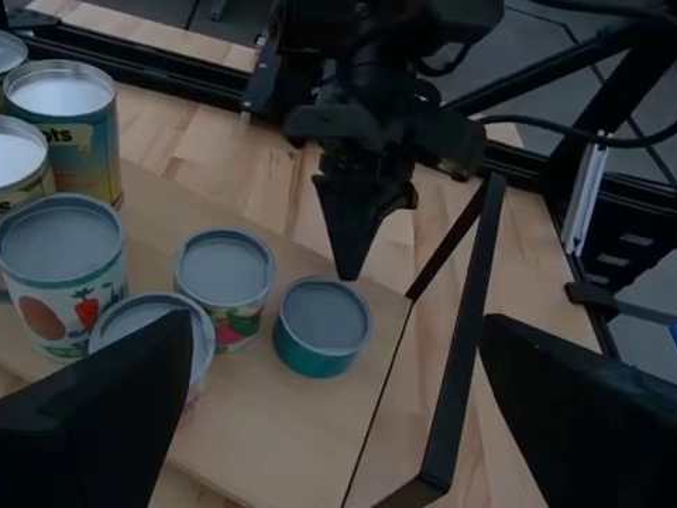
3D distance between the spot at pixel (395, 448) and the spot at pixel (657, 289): 200.2 centimeters
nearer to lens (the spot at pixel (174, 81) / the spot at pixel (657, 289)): the spot at pixel (174, 81)
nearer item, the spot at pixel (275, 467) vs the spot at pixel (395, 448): the spot at pixel (275, 467)
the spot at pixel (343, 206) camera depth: 34.1 centimeters
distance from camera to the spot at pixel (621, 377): 7.6 centimeters
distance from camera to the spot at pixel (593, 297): 52.8 centimeters
